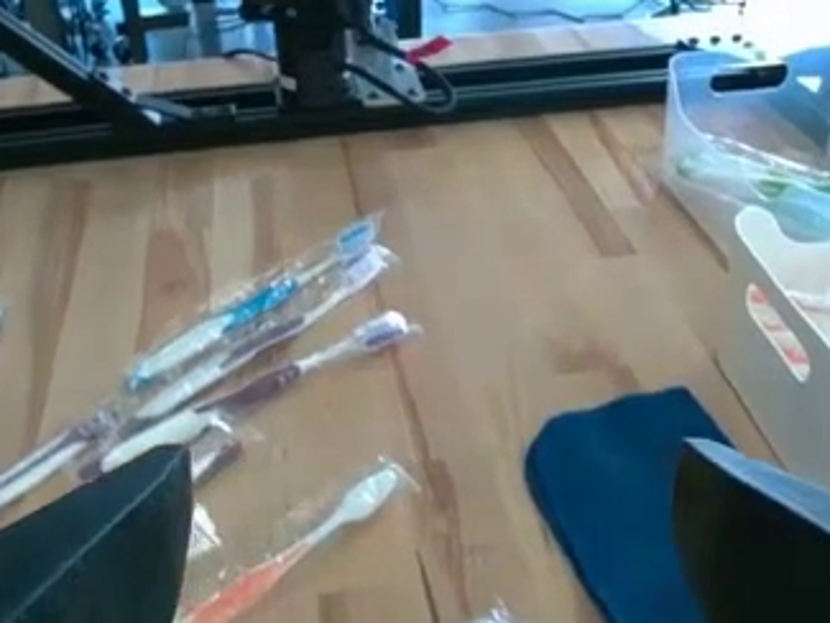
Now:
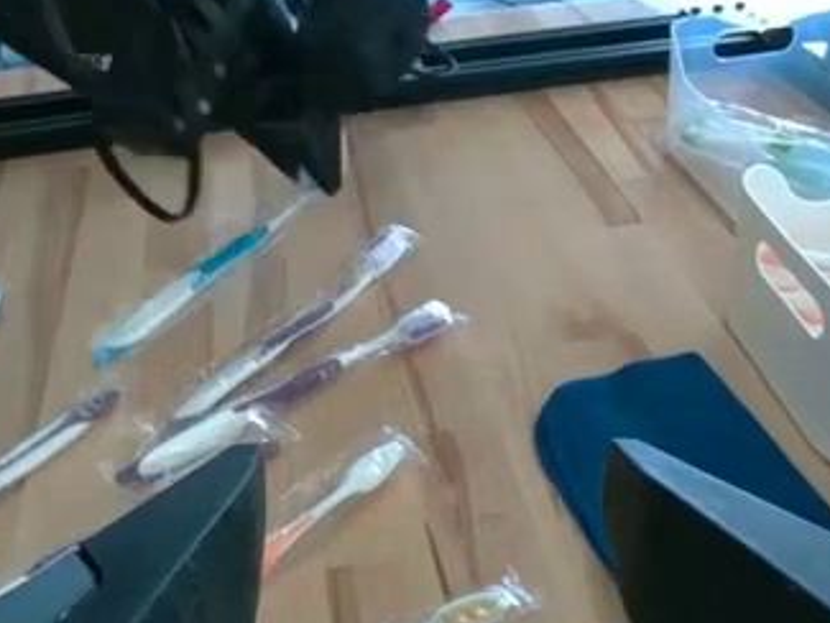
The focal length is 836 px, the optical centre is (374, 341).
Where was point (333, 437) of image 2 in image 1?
[324, 461]
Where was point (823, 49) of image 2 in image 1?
[817, 85]
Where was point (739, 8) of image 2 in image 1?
[736, 40]
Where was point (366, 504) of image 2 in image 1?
[360, 532]
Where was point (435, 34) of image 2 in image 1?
[437, 56]
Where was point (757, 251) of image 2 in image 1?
[746, 291]
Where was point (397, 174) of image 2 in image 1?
[396, 198]
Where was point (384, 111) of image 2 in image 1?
[384, 132]
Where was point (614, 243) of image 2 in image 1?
[608, 275]
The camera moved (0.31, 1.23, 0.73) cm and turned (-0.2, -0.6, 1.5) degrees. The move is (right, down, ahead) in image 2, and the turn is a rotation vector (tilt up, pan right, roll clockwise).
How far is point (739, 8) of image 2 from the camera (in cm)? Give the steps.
Same point in image 1: (736, 40)
Lens distortion: small
With the camera's turn undone = (736, 40) rotated by (0.2, 0.6, -1.5) degrees = (739, 26)
Disparity in y = 26 − 8 = 18 px
Pixels from centre = 26 − 341 = -315 px
Depth = (focal length × move down − pixels from centre × move ahead) ÷ disparity = (836 × 1.23 − (-315) × 0.73) ÷ 18 = (1028.28 − (-229.95)) ÷ 18 = 1258.23 ÷ 18 = 69.9 cm
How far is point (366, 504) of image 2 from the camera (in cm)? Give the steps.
Same point in image 1: (360, 532)
Lens distortion: small
With the camera's turn undone = (360, 532) rotated by (0.2, 0.6, -1.5) degrees = (374, 529)
Disparity in y = 529 − 504 = 25 px
Pixels from centre = 529 − 341 = 188 px
Depth = (focal length × move down − pixels from centre × move ahead) ÷ disparity = (836 × 1.23 − 188 × 0.73) ÷ 25 = (1028.28 − 137.24) ÷ 25 = 891.04 ÷ 25 = 35.6 cm
